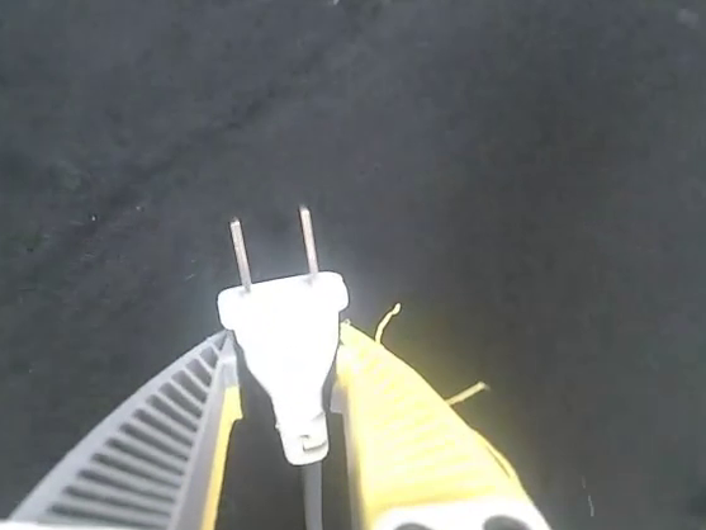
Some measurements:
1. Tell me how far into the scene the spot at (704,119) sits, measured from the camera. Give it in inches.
5.4 in
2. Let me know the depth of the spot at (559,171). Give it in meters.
0.132 m
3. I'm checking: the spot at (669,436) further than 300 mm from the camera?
No
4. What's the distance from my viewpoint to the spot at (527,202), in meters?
0.134 m
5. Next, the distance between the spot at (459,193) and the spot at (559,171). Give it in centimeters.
2.4 cm
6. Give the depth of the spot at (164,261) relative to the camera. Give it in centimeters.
11.6 cm
